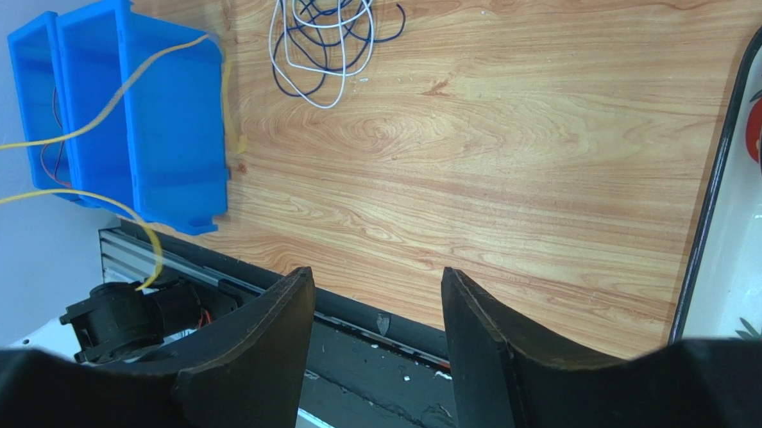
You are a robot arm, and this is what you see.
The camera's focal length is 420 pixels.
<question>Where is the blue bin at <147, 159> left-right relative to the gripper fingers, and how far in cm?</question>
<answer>23.3 cm to the left</answer>
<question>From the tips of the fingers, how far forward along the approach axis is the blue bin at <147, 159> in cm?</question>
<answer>23.8 cm</answer>
